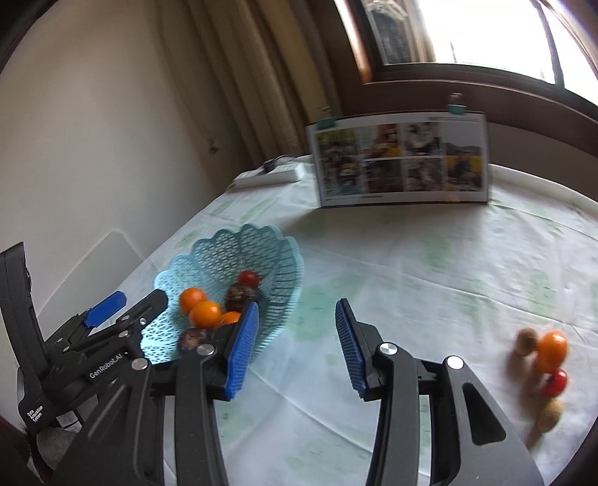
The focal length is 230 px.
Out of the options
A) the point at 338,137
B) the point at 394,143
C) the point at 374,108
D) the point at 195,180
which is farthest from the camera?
the point at 195,180

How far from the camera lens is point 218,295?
0.293 metres

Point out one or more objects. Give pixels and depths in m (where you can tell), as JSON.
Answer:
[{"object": "orange fruit", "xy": [552, 352]}, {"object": "red tomato", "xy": [555, 383]}, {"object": "counter", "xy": [429, 262], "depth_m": 0.233}, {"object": "tan fruit", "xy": [548, 411]}, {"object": "small brown fruit", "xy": [527, 341]}]

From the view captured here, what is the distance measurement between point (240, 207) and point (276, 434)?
432 millimetres

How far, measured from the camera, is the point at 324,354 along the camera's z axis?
19.6 cm

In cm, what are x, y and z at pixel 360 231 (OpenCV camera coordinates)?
(8.8, -2.2, 31.3)

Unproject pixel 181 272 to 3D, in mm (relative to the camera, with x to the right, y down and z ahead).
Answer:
(-165, 36, 299)

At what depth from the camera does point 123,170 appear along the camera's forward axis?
574 millimetres

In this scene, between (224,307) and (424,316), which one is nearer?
(424,316)

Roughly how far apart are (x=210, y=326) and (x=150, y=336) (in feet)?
0.266

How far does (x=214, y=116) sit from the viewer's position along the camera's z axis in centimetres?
75.2

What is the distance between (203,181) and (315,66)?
0.593m

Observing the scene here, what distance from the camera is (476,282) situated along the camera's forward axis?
189 millimetres

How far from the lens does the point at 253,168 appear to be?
940 mm

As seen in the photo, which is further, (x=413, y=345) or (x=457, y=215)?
(x=457, y=215)

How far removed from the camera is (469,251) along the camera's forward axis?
0.728ft

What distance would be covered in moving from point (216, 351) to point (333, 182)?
0.331m

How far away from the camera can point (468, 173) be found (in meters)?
0.264
